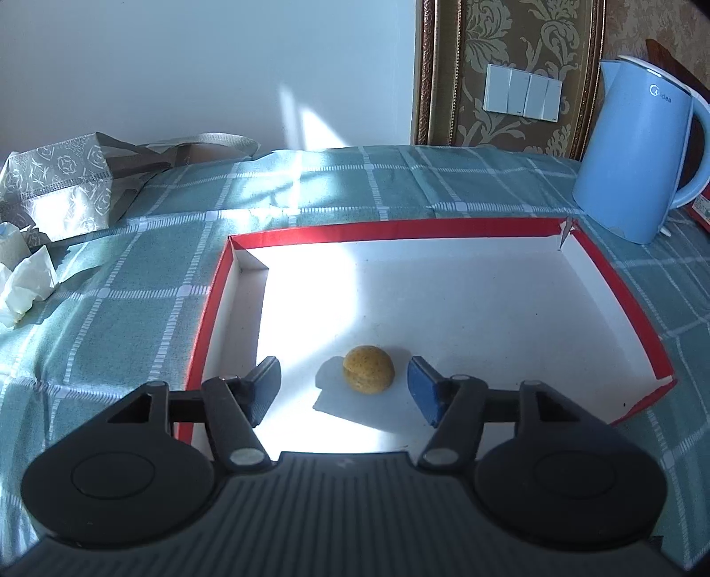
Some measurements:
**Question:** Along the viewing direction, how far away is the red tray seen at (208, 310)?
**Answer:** approximately 197mm

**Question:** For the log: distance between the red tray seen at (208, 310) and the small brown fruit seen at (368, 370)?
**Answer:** approximately 106mm

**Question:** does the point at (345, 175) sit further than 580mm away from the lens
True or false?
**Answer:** false

